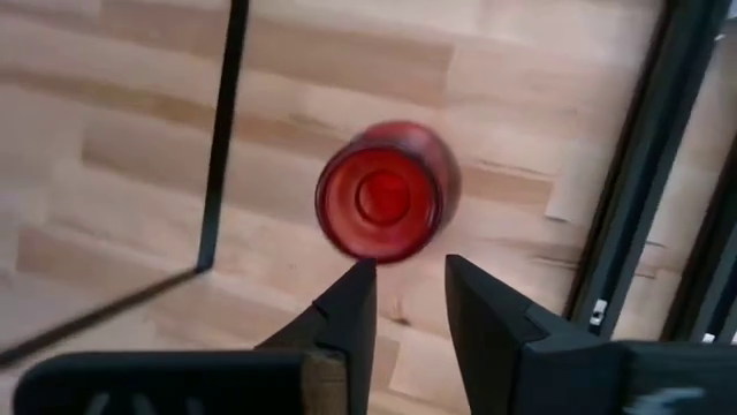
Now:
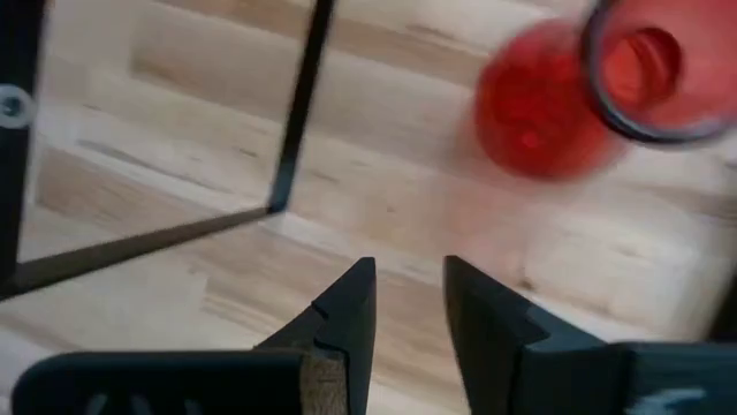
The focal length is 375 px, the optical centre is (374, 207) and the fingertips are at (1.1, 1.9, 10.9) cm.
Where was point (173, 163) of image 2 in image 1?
[121, 233]
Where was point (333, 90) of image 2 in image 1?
[238, 171]
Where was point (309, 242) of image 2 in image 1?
[233, 294]
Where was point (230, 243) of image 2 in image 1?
[173, 297]
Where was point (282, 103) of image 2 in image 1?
[201, 182]
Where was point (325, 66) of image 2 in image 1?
[232, 152]
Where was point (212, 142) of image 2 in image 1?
[150, 216]
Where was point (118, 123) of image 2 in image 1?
[76, 204]
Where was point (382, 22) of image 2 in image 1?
[272, 115]
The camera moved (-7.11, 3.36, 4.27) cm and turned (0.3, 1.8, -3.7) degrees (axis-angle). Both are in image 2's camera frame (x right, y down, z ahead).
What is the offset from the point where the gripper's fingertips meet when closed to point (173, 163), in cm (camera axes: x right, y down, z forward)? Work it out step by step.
Same point in image 1: (121, 233)
Lens distortion: small
Corrected for the turn = (121, 233) rotated by (-0.3, -1.8, 3.7) degrees = (102, 218)
Parallax in x = 102 - 173 = -71 px
Pixels from centre = 102 - 374 = -272 px
Depth = (focal length · move right - pixels from centre · move ahead) / parallax = (375 · (-7.11) - (-272) · 4.27) / (-71) = (-2666.25 - (-1161.44)) / (-71) = -1504.81 / (-71) = 21.2 cm
Right of the camera = (x - centre x) · depth / focal length = (173 - 374) · 21.2 / 375 = -11.4 cm
Down from the camera = (y - centre y) · depth / focal length = (163 - 207) · 21.2 / 375 = -2.5 cm
From the fingertips = (right, down, depth) - fingertips = (-11.4, -2.5, 21.2) - (1.1, 1.9, 10.9) = (-12.5, -4.4, 10.3) cm
Between the fingers? no
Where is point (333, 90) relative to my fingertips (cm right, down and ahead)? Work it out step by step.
Same point in image 1: (238, 171)
Lens distortion: small
Corrected for the turn = (238, 171) rotated by (-0.3, -1.8, 3.7) degrees = (227, 163)
Parallax in x = 227 - 333 = -106 px
Pixels from centre = 227 - 374 = -147 px
Depth = (focal length · move right - pixels from centre · move ahead) / parallax = (375 · (-7.11) - (-147) · 4.27) / (-106) = (-2666.25 - (-627.69)) / (-106) = -2038.56 / (-106) = 19.2 cm
Right of the camera = (x - centre x) · depth / focal length = (333 - 374) · 19.2 / 375 = -2.1 cm
Down from the camera = (y - centre y) · depth / focal length = (90 - 207) · 19.2 / 375 = -6.0 cm
From the fingertips = (right, down, depth) - fingertips = (-2.1, -6.0, 19.2) - (1.1, 1.9, 10.9) = (-3.2, -7.9, 8.3) cm
Between the fingers? no
